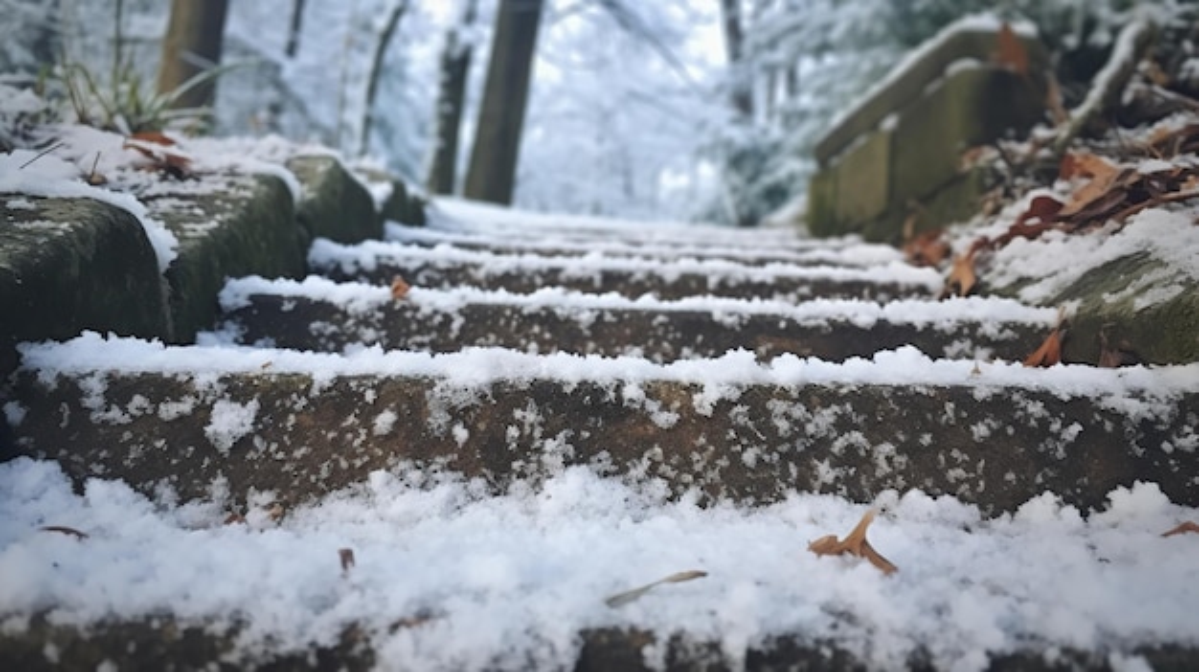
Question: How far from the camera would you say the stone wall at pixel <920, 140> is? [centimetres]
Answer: Estimated at 197.3 centimetres.

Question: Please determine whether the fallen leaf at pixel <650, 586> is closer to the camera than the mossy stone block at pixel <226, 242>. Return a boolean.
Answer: True

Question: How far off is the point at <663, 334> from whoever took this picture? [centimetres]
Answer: 111.1 centimetres.

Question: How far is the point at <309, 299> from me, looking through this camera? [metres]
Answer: 1.127 metres or so.

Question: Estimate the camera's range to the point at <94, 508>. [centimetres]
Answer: 72.0 centimetres, roughly.

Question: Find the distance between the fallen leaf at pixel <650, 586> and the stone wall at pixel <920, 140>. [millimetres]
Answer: 1638 millimetres

